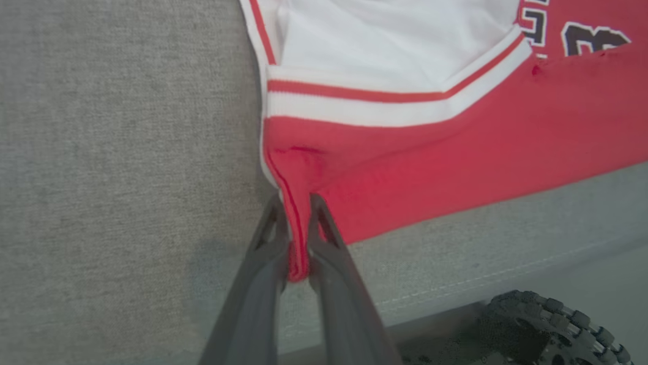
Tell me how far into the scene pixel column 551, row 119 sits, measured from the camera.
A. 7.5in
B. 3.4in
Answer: A
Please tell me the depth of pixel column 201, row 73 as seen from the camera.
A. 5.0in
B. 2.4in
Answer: A
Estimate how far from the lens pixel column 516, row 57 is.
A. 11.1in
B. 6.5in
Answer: B
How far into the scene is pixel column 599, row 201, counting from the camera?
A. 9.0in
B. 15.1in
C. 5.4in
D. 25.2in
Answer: A
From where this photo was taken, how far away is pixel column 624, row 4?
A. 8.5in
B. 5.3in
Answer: A
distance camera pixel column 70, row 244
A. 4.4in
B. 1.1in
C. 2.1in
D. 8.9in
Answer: A
